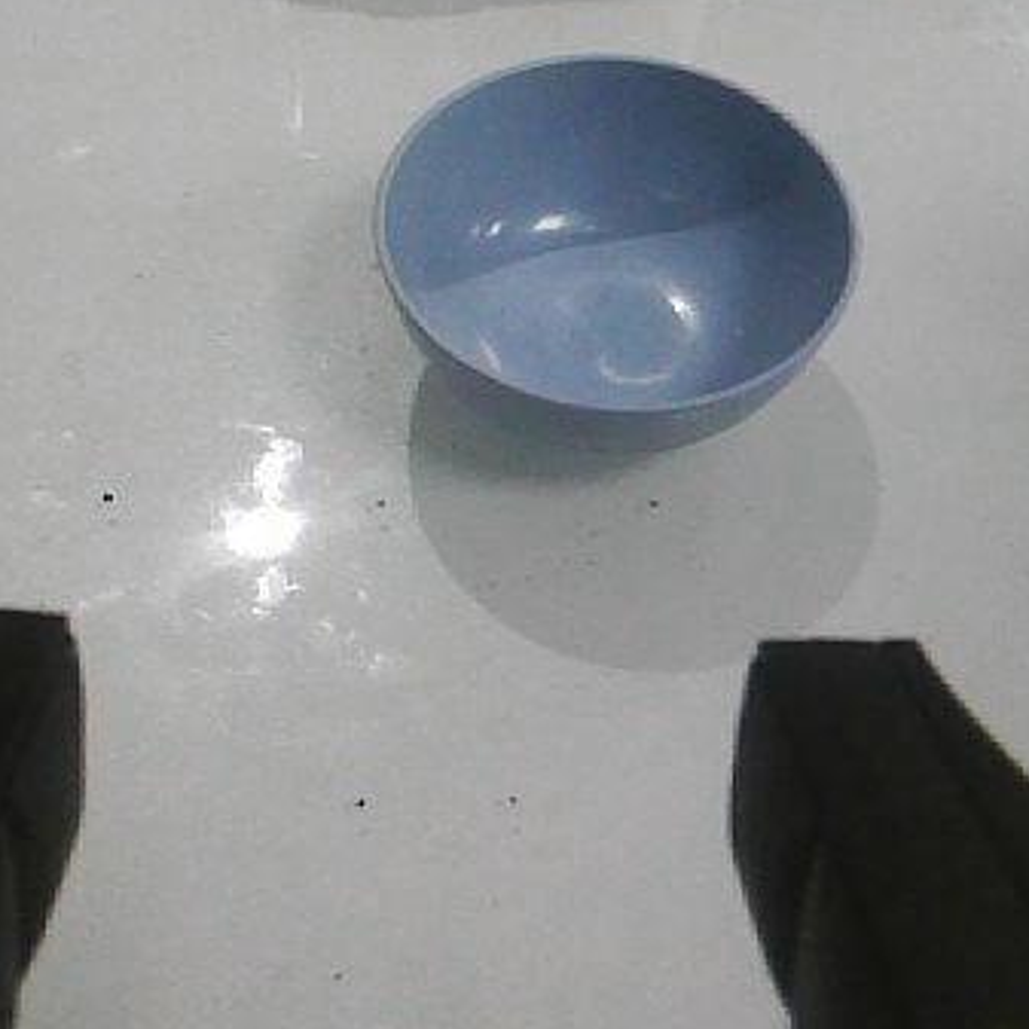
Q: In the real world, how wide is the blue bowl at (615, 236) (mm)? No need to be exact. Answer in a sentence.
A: I'd put it at 131 mm.
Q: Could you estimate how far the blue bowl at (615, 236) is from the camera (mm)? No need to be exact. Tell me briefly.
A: Looks like 479 mm.
